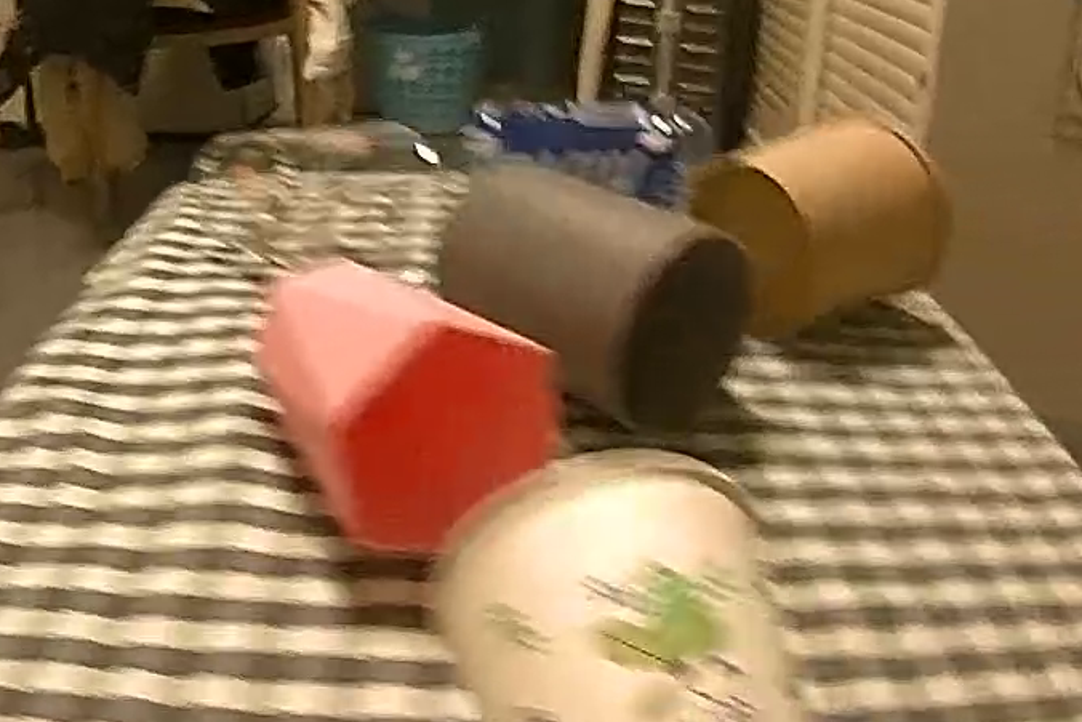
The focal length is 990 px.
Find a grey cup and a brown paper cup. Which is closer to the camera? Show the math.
Grey cup: pixel (601, 290), depth ≈ 28.9 cm
Brown paper cup: pixel (825, 226), depth ≈ 34.2 cm
Depths: 28.9 < 34.2
Answer: grey cup
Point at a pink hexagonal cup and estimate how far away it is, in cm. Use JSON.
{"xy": [399, 402], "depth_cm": 23.9}
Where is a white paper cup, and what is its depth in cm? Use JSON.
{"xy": [641, 714], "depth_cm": 14.3}
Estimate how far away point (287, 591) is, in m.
0.254
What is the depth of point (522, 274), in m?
0.314
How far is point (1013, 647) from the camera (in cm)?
23.1
